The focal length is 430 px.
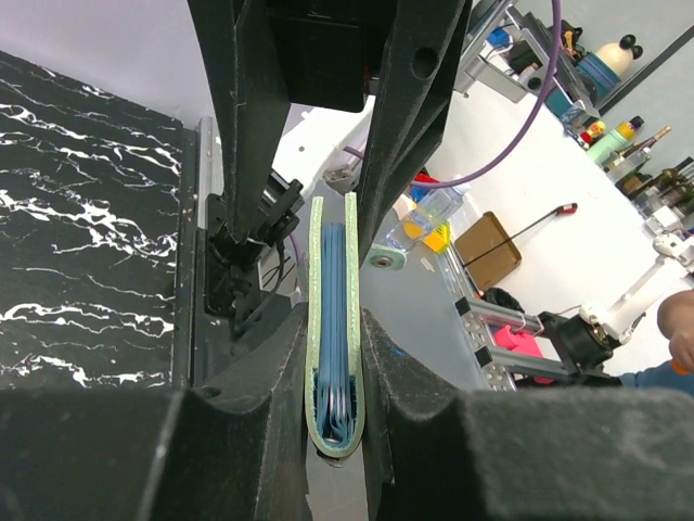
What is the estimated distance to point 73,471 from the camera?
0.030 metres

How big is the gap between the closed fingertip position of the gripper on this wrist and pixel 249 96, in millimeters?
89

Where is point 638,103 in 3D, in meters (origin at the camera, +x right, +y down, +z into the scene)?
(1.647, -0.882, 2.309)

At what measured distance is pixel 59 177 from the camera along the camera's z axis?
479mm

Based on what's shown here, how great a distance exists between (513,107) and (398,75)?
2.983m

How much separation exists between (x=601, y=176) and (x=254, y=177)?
8.006 ft

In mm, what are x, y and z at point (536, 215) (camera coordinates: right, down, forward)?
(1106, -272, 2371)

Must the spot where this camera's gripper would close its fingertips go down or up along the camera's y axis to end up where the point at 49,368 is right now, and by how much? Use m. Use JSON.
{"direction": "down", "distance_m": 0.071}

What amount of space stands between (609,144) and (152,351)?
2.526 meters

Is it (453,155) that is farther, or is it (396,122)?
(453,155)

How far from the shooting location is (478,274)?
8.263ft

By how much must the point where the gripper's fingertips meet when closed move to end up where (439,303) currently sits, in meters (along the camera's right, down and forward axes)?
(0.189, 0.055, 0.641)

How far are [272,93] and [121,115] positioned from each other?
0.522 meters

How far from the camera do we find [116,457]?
0.030m

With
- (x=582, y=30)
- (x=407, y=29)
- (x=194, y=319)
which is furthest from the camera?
(x=582, y=30)

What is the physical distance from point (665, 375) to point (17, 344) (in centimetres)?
109.1

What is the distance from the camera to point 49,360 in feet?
1.184

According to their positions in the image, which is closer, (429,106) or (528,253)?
(429,106)

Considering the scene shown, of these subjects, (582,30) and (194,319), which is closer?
(194,319)

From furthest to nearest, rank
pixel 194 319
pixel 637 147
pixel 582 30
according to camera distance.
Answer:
pixel 582 30, pixel 637 147, pixel 194 319

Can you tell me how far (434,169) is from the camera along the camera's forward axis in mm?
3157

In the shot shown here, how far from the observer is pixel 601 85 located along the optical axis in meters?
2.394

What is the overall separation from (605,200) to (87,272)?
2.338 m

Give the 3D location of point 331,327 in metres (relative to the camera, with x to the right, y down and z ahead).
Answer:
(-0.002, 0.017, 0.113)

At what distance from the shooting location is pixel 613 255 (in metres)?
2.013

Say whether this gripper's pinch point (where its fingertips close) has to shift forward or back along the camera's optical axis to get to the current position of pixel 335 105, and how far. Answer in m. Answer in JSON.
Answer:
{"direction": "forward", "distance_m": 0.051}

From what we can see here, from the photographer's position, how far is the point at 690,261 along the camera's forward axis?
0.798 metres
